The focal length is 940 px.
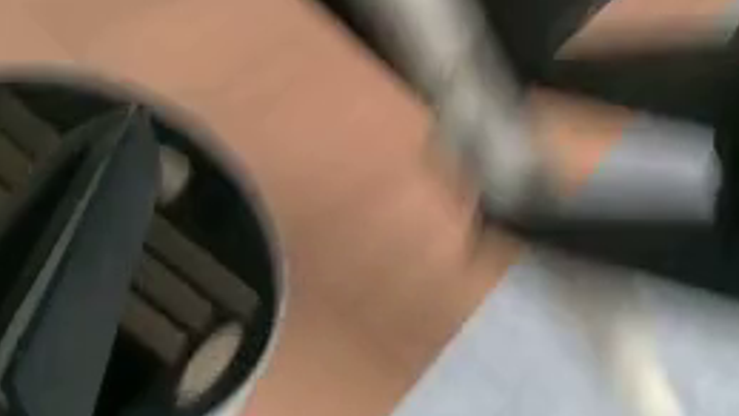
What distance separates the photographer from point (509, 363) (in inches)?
63.77

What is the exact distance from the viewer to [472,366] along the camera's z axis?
1.577 metres

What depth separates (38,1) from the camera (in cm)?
60.0

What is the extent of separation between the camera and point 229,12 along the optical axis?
670mm

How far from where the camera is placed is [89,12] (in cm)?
61.2

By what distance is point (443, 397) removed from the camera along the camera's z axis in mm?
1516

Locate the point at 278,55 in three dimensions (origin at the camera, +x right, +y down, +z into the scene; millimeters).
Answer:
(-64, -111, 668)

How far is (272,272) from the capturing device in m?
0.312

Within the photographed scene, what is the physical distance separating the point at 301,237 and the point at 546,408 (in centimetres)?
113.3

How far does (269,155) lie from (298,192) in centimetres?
3.1

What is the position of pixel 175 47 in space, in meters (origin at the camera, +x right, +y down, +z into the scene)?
(-0.129, -0.109, 0.627)

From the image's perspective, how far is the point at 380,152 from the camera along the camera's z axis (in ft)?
2.162

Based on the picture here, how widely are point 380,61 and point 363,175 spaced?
108 mm

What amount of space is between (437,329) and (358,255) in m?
0.069

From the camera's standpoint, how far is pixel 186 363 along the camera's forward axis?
0.950 feet

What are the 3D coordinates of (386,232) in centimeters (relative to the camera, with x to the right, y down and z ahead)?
(1.3, 1.5, 61.9)
